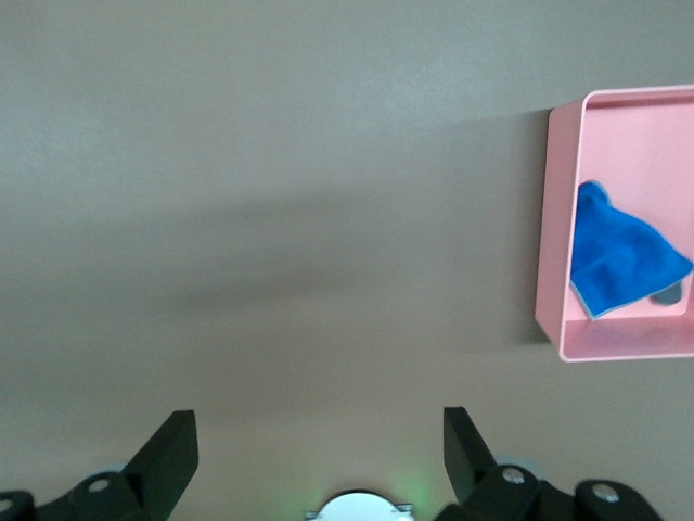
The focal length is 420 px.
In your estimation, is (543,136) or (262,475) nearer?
(543,136)

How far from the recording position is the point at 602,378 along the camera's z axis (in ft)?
2.128

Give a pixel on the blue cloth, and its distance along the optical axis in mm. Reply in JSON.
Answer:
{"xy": [618, 255], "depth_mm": 565}

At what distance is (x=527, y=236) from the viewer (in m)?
0.588

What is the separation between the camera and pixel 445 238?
0.589 metres

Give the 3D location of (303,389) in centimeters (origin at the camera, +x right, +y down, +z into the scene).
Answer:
(-7.3, 20.0, 66.1)

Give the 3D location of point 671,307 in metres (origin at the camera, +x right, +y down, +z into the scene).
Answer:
(0.475, 0.067, 0.613)

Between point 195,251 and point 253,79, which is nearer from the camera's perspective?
point 253,79

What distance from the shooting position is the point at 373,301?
61.7 centimetres

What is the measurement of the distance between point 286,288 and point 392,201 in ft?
0.644

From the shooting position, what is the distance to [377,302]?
0.618m

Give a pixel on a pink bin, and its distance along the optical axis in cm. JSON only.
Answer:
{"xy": [556, 217], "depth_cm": 52.6}

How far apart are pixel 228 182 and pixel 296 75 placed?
0.547ft

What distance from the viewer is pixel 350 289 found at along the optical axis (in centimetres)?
61.3

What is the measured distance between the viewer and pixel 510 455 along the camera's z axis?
69.1 centimetres

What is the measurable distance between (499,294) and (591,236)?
14.4cm

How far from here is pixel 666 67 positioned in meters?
0.523

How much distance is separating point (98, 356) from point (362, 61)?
0.587 m

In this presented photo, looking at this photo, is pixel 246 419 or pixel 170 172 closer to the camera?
pixel 170 172
